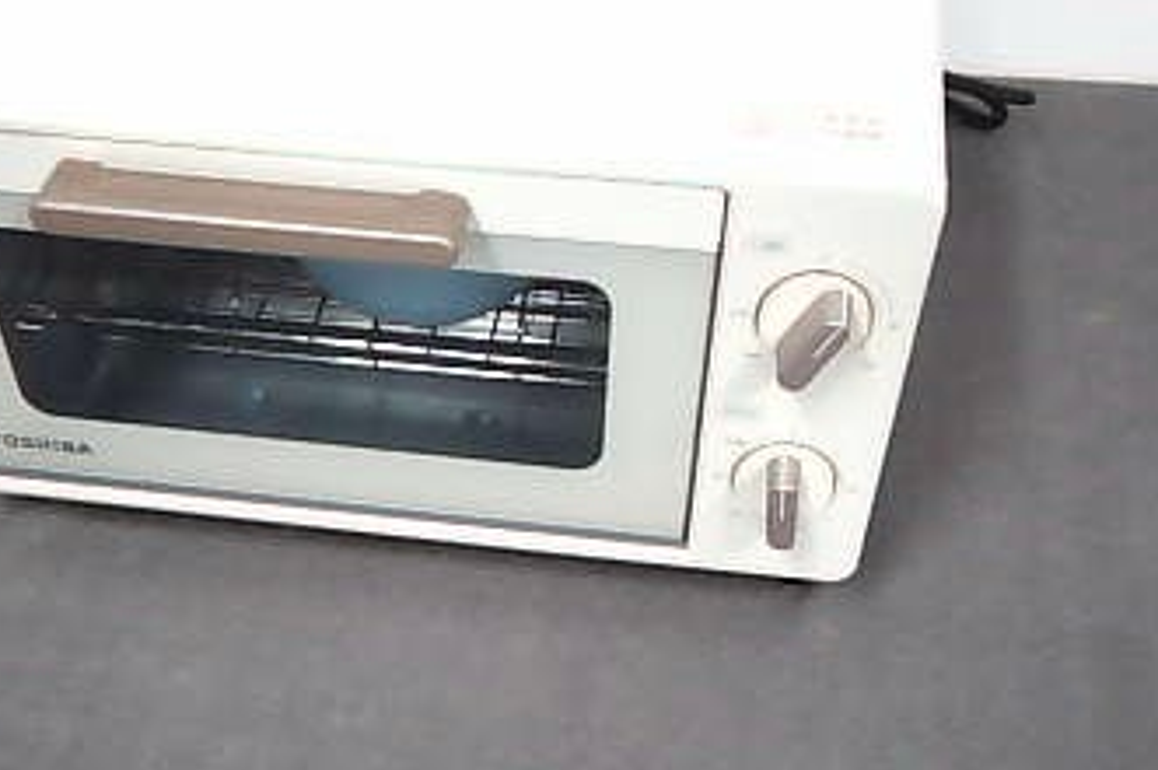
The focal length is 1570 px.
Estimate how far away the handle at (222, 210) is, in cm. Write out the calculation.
Actual span ≈ 13.2 cm
Edge pixels: (41, 195), (466, 232)
Span in pixels = √((466 − 41)² + (232 − 195)²) = 427 px
Depth = focal length × actual span ÷ span in pixels = 1570 × 13.2 ÷ 427 = 48.5 cm
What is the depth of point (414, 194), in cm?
48.7
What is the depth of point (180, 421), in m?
0.594
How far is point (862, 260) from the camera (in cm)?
48.3
